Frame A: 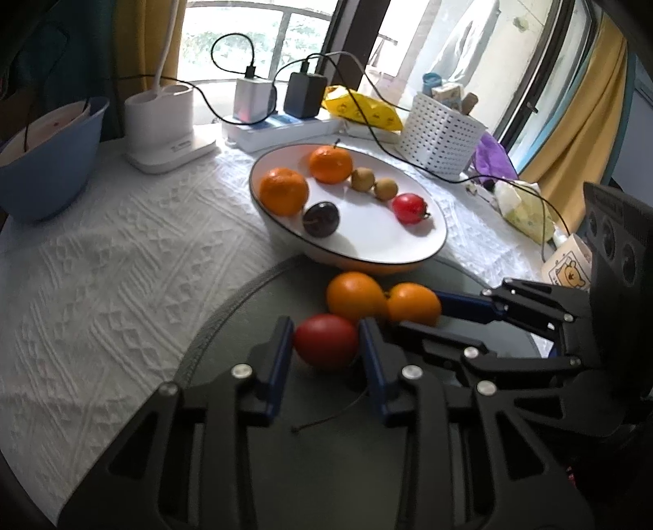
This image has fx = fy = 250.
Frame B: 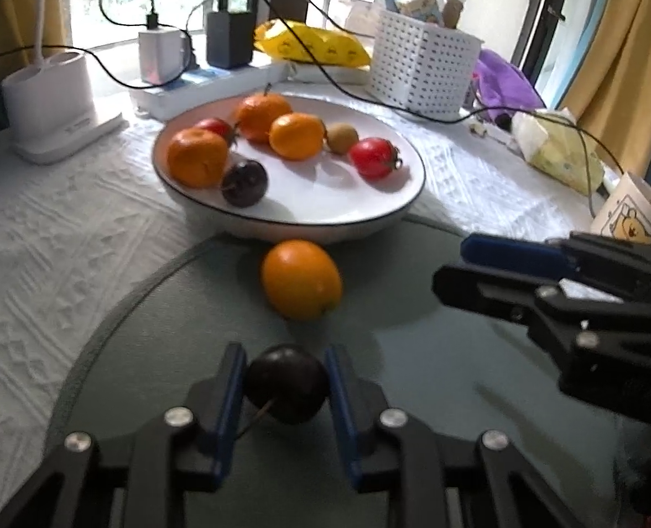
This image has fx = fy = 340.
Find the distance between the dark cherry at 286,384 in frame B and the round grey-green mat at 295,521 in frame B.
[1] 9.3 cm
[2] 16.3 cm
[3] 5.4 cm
3
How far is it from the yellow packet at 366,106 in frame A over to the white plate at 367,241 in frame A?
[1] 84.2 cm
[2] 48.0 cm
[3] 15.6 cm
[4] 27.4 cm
4
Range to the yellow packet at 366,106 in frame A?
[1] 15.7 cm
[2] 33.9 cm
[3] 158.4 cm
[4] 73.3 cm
2
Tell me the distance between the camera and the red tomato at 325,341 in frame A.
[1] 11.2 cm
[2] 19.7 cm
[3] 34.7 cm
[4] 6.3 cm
1
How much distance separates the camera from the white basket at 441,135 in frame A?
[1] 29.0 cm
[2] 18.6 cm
1
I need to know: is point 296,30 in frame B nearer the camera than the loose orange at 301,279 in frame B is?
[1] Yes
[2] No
2
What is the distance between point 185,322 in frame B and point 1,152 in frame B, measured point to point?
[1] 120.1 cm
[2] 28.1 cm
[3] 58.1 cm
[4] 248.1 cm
2
